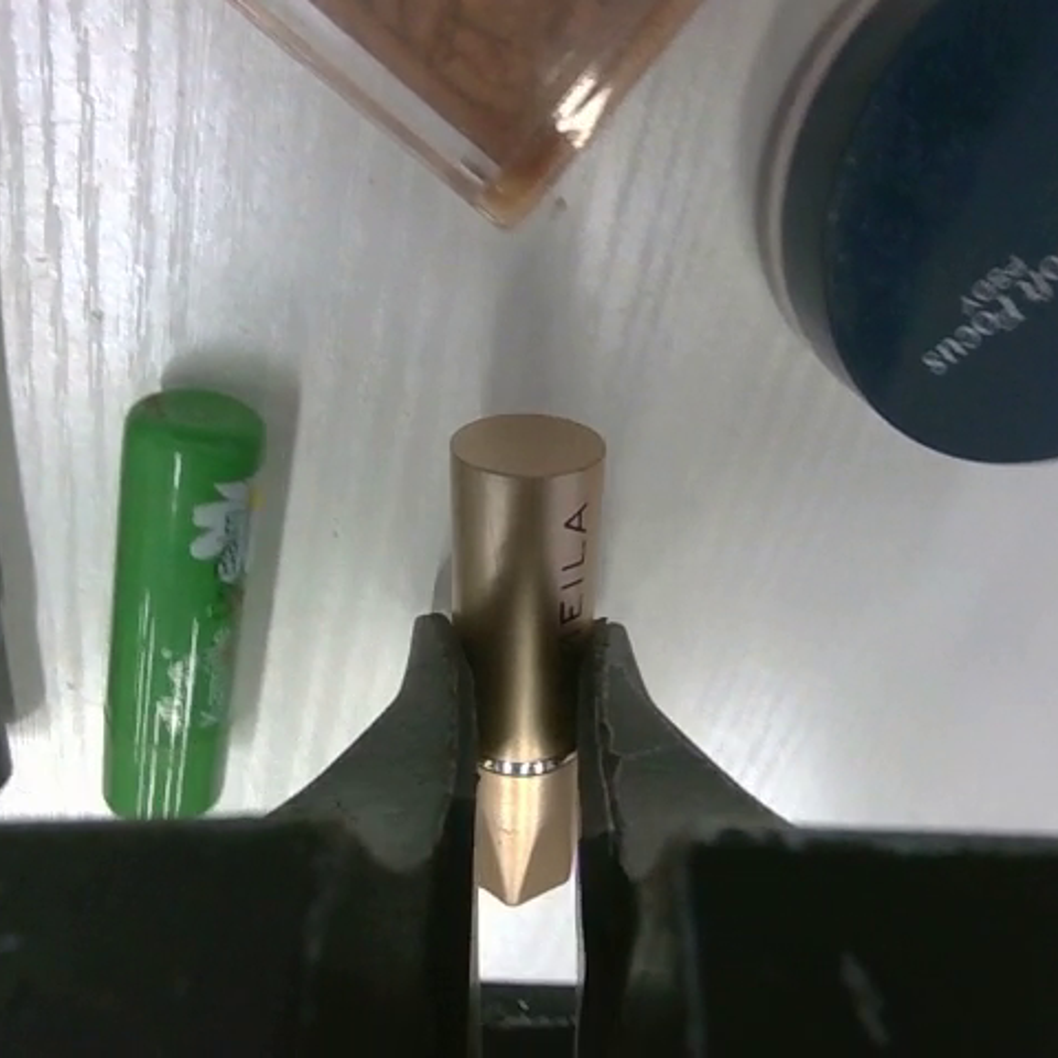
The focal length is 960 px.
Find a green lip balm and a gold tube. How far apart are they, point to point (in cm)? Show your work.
Green lip balm: pixel (195, 430), depth ≈ 12.2 cm
Gold tube: pixel (525, 457), depth ≈ 12.2 cm
Difference in the image plane ≈ 4.2 cm
Depth difference = 12.2 − 12.2 = 0.0 cm
Straight-line distance = √(difference in the image plane² + depth difference²) = √(4.2² + 0.0²) = 4.2 cm
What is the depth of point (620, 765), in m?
0.088
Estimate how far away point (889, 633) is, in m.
0.170
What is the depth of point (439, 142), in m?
0.114
